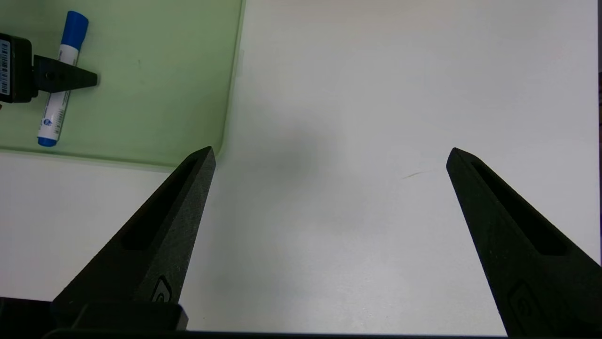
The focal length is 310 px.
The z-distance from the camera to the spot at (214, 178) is 0.320 m.
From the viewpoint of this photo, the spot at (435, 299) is 0.309 m away.
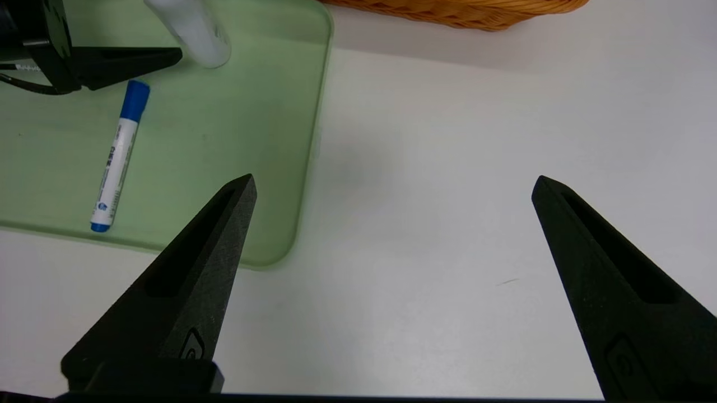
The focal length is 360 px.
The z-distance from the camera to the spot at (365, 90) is 0.361 m.
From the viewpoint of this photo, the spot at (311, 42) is 0.364 m away.
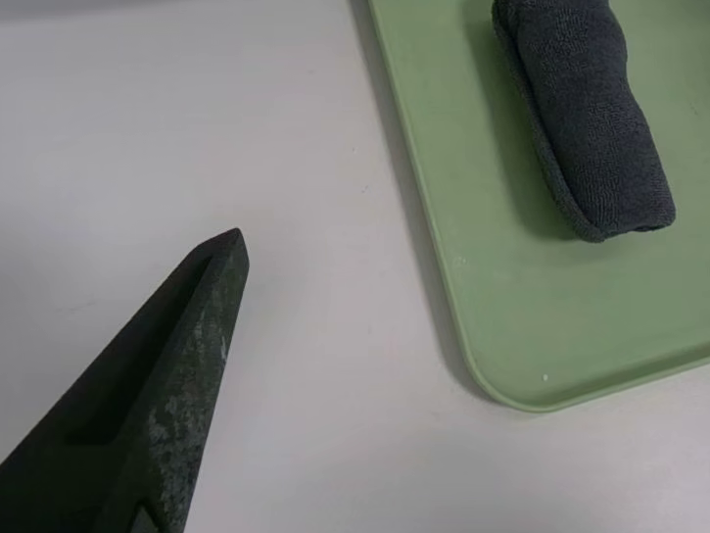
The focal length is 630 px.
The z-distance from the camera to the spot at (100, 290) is 0.273 m.
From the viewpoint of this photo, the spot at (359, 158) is 0.294 m away.
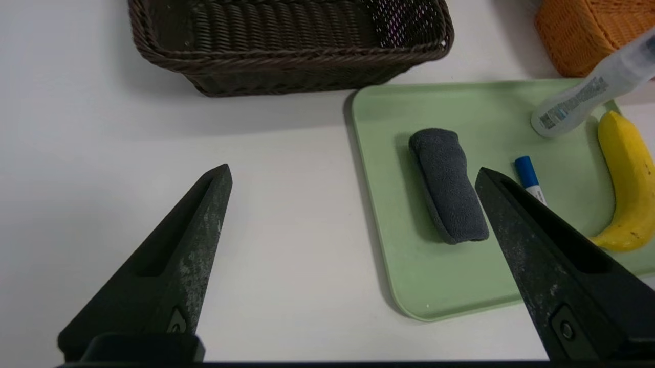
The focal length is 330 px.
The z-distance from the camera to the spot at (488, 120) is 0.420 m.
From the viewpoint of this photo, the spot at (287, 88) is 0.372 m away.
